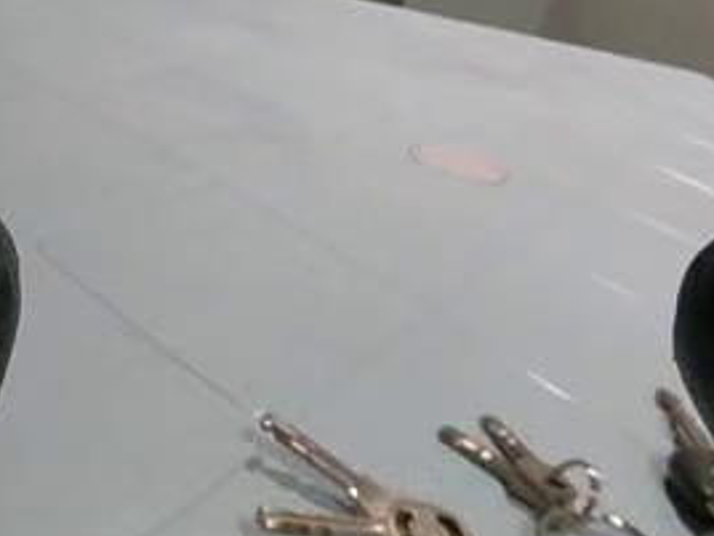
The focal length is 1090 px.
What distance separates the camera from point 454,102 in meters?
0.70

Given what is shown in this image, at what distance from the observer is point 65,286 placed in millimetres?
341

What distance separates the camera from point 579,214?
0.56 m

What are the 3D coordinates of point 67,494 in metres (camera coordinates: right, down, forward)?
(-0.068, 0.053, 0.256)

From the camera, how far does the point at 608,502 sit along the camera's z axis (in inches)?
12.73

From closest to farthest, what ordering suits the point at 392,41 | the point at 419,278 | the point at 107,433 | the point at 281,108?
the point at 107,433 < the point at 419,278 < the point at 281,108 < the point at 392,41

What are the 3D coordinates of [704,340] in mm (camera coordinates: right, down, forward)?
(32, 6, 102)

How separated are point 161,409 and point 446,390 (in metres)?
0.10

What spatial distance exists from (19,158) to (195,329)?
0.431 ft

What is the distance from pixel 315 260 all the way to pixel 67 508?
180 mm

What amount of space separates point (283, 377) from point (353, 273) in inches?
3.61

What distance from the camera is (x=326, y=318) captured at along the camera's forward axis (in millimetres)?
373

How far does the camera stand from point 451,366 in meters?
0.37

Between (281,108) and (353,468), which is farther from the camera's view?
(281,108)

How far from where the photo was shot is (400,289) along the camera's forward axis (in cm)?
41.4

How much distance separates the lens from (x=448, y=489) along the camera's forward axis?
30.4 cm

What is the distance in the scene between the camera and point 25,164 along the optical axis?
0.42m

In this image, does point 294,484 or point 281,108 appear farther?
point 281,108

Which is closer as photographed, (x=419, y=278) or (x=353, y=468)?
(x=353, y=468)

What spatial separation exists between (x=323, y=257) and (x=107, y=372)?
0.432ft

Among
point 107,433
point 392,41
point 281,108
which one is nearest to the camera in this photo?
point 107,433

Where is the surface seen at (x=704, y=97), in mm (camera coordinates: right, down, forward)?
(290, -144, 911)

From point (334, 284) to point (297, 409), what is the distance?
9.2 centimetres
